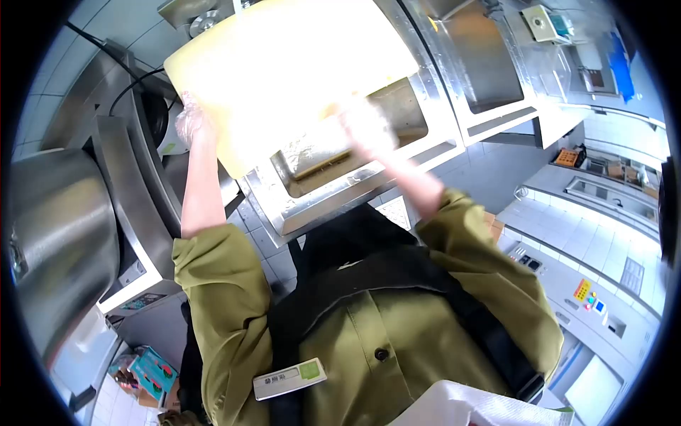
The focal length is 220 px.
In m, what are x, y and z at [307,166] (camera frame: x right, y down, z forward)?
(-0.119, -0.155, 0.698)

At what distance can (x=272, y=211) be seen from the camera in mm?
428

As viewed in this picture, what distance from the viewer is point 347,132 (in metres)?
0.344

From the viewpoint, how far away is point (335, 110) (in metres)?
0.347

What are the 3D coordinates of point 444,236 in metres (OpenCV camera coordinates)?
(0.146, 0.032, 0.293)

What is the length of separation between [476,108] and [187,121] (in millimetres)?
1023

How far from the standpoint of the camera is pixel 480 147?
1.409 m

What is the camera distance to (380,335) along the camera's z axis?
18.7cm

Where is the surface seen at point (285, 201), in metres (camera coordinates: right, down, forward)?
(-0.117, -0.025, 0.434)

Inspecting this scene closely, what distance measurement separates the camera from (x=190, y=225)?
23.0 cm

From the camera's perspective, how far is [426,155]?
0.450m

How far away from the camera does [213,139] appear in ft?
0.970

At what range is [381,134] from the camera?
1.146ft
